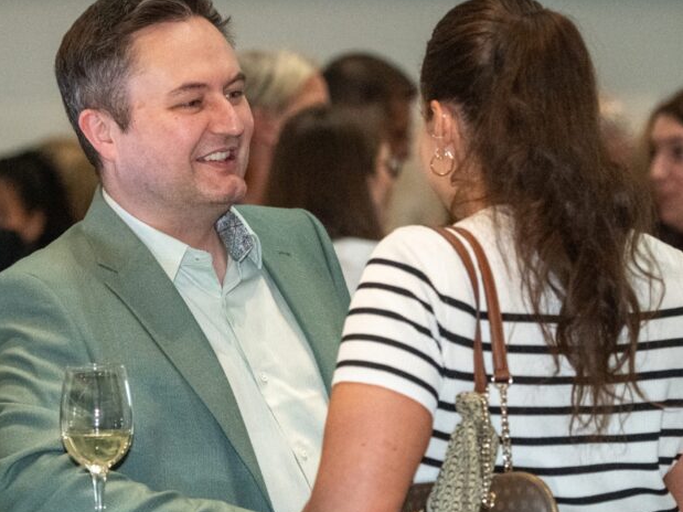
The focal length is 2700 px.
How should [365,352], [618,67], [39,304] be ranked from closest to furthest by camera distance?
[365,352]
[39,304]
[618,67]

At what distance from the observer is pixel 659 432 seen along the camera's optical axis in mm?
4053

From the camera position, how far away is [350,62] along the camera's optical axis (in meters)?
9.34

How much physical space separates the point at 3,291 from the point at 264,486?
563 millimetres

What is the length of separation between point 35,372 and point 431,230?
0.94 m

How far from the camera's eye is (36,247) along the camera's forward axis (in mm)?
8978

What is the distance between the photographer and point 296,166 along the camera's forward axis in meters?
7.75

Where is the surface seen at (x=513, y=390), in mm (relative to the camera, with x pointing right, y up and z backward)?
(242, -189, -3796)

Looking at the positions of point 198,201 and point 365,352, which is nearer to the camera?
point 365,352

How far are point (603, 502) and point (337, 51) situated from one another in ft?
34.1

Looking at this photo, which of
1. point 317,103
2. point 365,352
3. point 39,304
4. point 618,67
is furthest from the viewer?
point 618,67

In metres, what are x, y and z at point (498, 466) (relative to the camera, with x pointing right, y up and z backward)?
(0.22, -0.30, -3.85)

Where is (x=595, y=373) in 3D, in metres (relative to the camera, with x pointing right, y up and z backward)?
(0.36, -0.17, -3.86)

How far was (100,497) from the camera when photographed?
4.03 meters

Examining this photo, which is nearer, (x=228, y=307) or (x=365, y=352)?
(x=365, y=352)

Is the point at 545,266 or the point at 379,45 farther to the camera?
the point at 379,45

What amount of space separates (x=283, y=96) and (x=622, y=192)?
207 inches

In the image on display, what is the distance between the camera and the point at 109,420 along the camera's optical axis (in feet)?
13.1

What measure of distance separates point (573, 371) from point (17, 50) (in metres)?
10.5

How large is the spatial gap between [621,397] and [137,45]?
159 cm

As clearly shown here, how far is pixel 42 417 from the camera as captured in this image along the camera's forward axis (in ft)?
14.3

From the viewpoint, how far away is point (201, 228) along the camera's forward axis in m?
5.31

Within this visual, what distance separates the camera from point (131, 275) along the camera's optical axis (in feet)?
16.1
